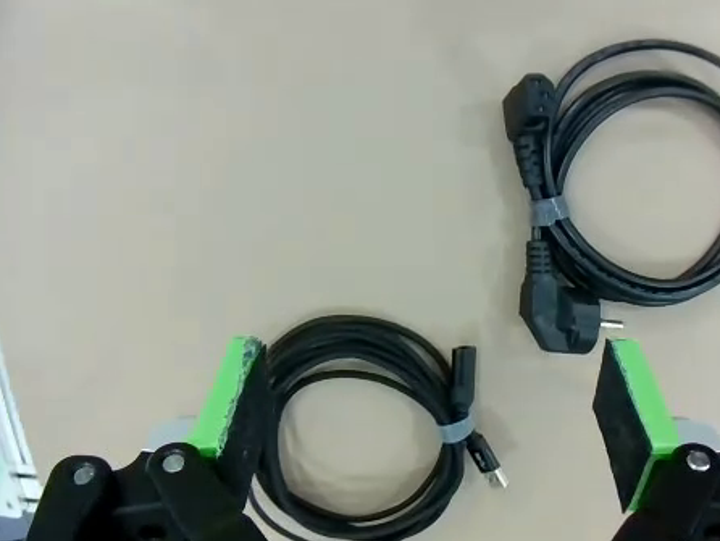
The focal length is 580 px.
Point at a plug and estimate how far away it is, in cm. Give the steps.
Position in the image: (559, 314)
Endpoints: (524, 274), (592, 348)
Span in pixels = √((592 - 524)² + (348 - 274)²) = 100 px
Real span ≈ 5.4 cm
Distance = focal length · real span / span in pixels = 580 · 5.4 / 100 = 31.3 cm
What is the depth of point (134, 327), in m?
0.318
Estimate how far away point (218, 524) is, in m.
0.080
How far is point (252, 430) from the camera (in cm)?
12.1
